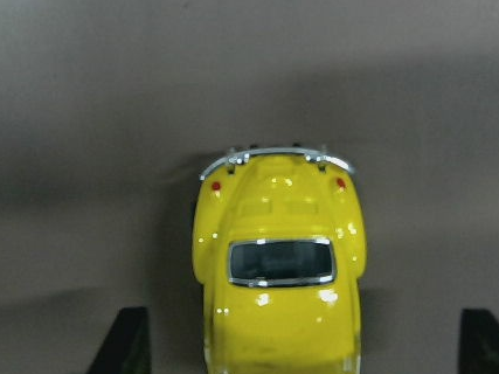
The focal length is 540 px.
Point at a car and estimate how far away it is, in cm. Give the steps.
Position in the image: (279, 240)
Edges: (195, 277), (359, 277)
Apparent size = 359 - 195 = 164 px
True size ≈ 4.1 cm
Depth = focal length * true size / apparent size = 540 * 4.1 / 164 = 13.5 cm
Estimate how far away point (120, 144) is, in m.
0.16
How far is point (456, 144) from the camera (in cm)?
15.9
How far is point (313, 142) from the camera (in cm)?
15.9
